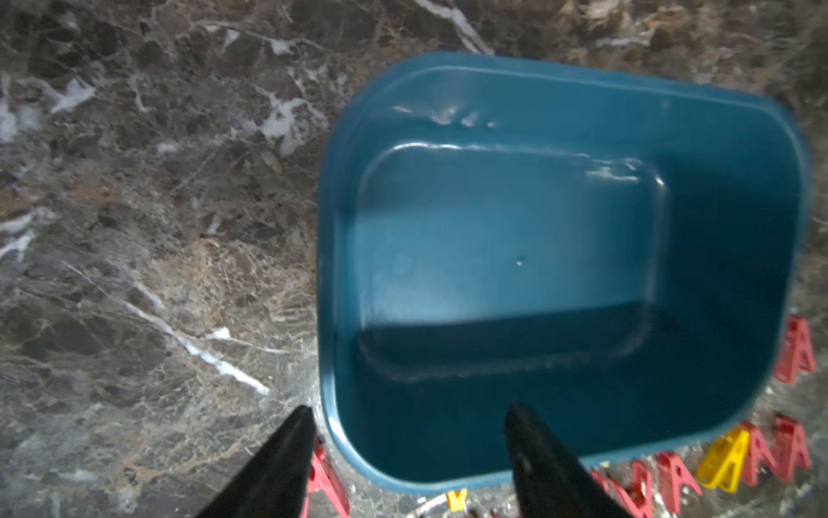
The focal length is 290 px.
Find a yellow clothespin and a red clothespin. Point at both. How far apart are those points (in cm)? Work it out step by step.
Yellow clothespin: at (720, 470), depth ~ 24.8 cm
Red clothespin: at (674, 473), depth ~ 23.7 cm
Offset in the image plane ~ 5.0 cm
Depth offset = 24.8 - 23.7 = 1.1 cm
Total distance = sqrt(offset in the image plane**2 + depth offset**2) = sqrt(5.0**2 + 1.1**2) = 5.1 cm
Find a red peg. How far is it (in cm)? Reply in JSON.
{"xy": [751, 462], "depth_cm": 25.8}
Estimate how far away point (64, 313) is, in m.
0.144
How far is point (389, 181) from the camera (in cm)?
16.6
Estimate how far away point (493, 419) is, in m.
0.163
